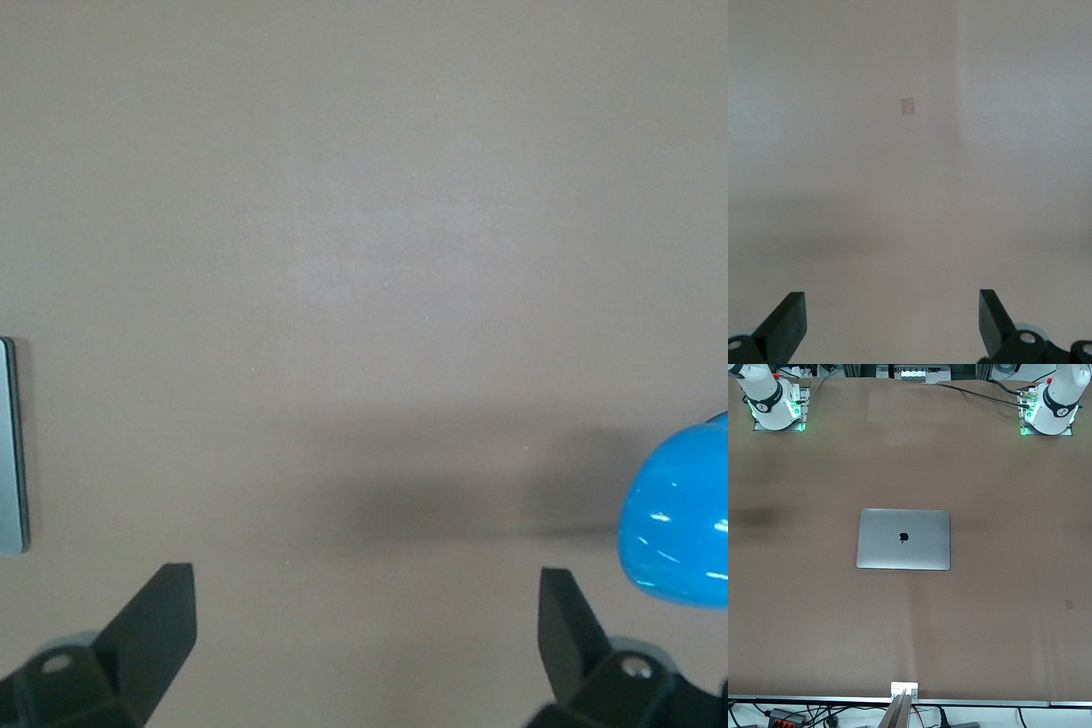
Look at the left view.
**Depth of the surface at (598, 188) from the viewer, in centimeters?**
51.8 centimeters

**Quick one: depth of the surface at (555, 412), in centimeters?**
54.1 centimeters

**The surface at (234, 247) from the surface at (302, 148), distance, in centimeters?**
11.1 centimeters

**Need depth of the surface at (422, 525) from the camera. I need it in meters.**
0.563 meters

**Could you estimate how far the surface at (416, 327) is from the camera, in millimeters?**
545 millimeters

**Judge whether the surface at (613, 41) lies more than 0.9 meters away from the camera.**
no

